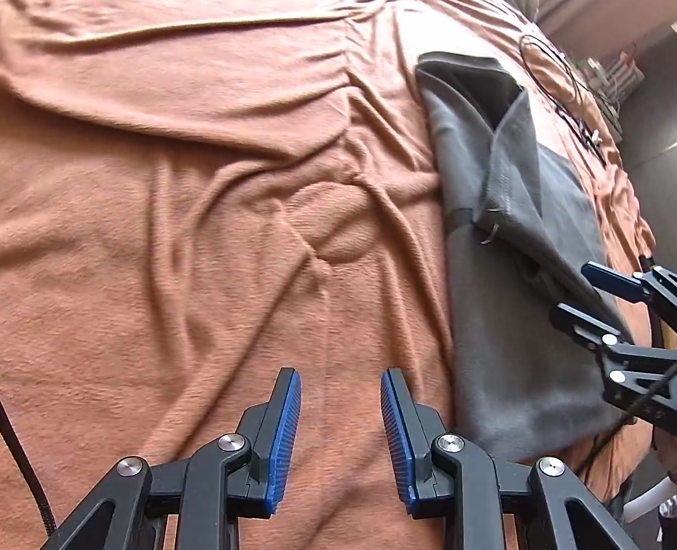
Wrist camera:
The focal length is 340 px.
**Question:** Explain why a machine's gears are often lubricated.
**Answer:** Lubrication reduces friction and wear between the gear teeth and helps carry away heat.

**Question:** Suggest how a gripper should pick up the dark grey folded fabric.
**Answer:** Pinch a loose fold and lift slowly.

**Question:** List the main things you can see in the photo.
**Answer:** A rumpled orange-brown cover, a folded dark grey fabric item, black gripper jaws with blue pads, and some dark cables are in view.

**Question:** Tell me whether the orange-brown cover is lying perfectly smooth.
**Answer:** No, it's wrinkled.

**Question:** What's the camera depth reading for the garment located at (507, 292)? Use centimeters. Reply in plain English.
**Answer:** Somewhere near 20.6 centimeters.

